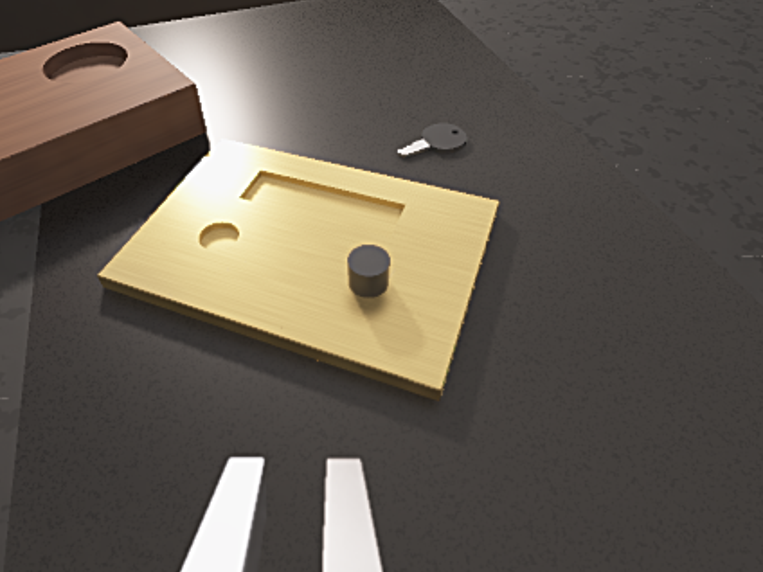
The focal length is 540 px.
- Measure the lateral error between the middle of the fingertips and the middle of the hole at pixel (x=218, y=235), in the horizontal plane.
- 145 mm.
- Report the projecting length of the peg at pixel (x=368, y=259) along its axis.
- 14 mm.
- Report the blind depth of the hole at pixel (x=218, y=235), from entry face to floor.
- 4 mm.
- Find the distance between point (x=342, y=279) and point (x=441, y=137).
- 125 mm.
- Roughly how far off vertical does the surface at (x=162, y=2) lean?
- 0 deg.
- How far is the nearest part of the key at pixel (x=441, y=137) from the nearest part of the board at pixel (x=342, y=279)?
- 28 mm.
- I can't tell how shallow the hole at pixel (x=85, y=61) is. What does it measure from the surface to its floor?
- 9 mm.
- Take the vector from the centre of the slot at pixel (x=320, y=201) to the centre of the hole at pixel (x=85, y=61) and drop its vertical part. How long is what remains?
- 179 mm.
